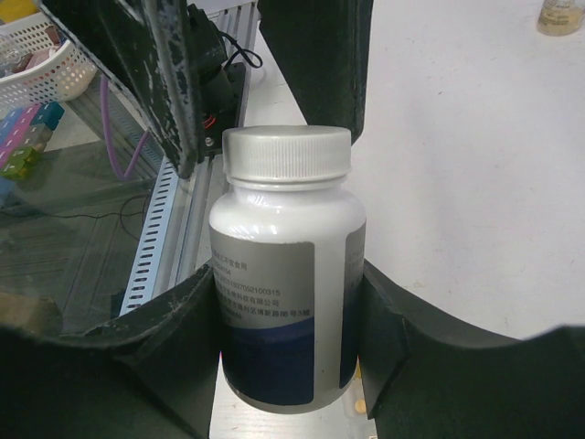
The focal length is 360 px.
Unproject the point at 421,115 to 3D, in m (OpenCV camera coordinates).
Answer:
(0.162, -0.135, 0.448)

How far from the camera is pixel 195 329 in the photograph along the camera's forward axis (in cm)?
9.8

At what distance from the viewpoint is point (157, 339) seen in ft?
0.237

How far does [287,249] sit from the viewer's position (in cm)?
9.6

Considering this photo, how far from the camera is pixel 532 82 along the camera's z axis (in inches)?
17.05

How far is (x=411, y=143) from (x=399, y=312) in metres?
0.379

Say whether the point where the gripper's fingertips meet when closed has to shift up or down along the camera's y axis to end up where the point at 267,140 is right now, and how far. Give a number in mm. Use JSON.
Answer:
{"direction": "up", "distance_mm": 39}

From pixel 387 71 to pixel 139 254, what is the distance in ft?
1.384

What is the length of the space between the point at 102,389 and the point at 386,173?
1.290 ft

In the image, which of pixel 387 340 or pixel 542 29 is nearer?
pixel 387 340

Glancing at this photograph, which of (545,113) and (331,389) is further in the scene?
(545,113)

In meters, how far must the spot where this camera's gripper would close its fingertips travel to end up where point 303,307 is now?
0.049

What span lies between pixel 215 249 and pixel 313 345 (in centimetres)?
4.1

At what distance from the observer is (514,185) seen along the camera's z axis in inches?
14.44

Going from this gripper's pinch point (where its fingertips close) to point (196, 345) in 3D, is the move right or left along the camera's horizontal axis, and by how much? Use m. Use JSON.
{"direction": "left", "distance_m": 0.026}

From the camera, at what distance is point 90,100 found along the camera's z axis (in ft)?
2.328

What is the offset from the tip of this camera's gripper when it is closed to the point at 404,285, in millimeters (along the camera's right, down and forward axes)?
(107, 43, 190)

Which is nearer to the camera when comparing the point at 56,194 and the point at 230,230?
the point at 230,230

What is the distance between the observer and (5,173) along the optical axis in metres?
0.624

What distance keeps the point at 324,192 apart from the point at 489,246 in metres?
0.300

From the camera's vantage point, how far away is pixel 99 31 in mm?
101

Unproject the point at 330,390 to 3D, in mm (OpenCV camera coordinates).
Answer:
(12, 54, 112)

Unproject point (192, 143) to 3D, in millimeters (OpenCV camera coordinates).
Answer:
(-25, -19, 88)

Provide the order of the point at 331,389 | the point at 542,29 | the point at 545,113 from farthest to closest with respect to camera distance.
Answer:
the point at 542,29, the point at 545,113, the point at 331,389

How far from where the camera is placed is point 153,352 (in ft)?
0.229

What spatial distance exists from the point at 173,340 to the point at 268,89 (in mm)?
530

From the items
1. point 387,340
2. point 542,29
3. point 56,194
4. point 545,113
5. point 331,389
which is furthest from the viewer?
point 56,194
